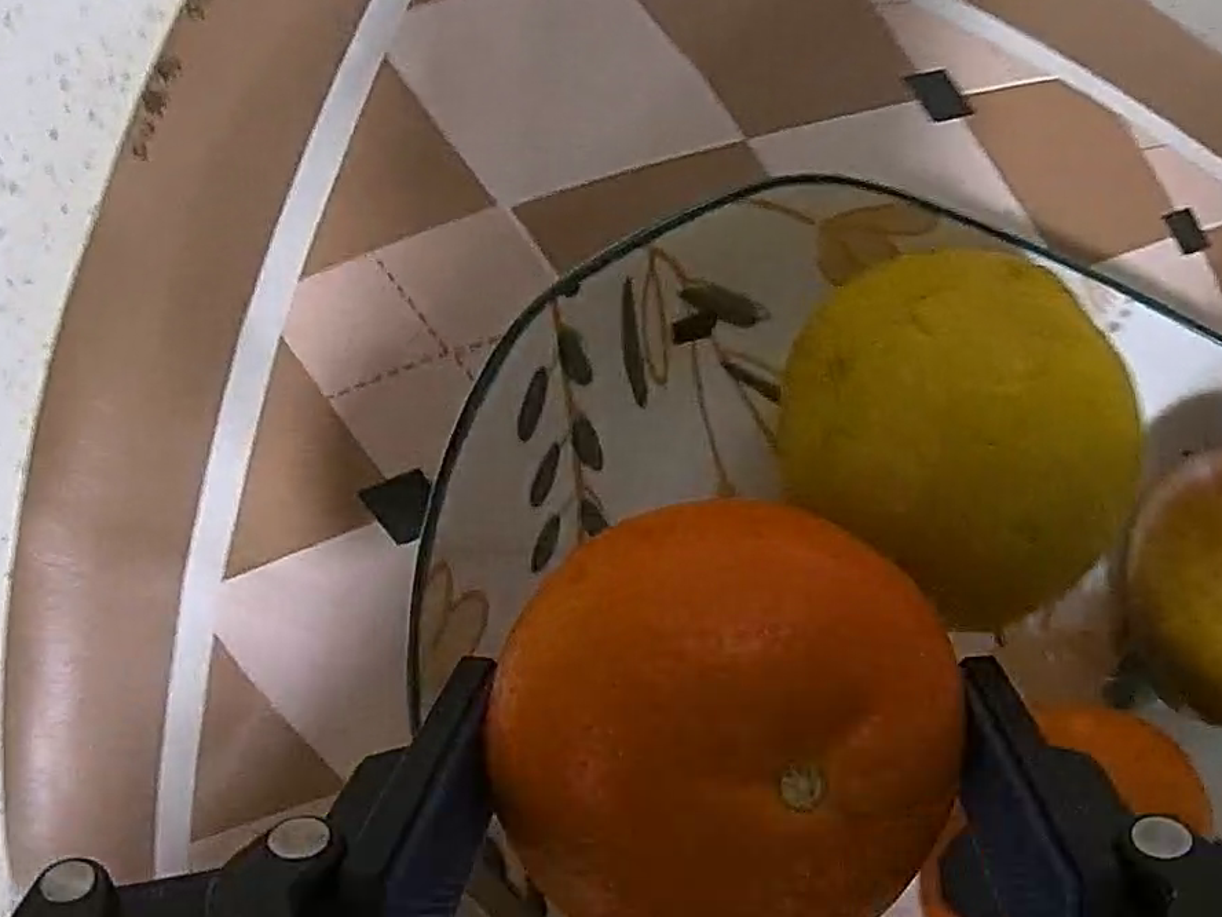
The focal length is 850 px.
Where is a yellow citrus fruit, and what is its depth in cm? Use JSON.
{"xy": [958, 416], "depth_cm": 11.5}
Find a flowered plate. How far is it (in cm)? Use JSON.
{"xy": [629, 391], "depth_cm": 14.5}
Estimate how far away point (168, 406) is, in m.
0.14
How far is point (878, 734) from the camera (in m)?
0.09
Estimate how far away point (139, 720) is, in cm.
13.4
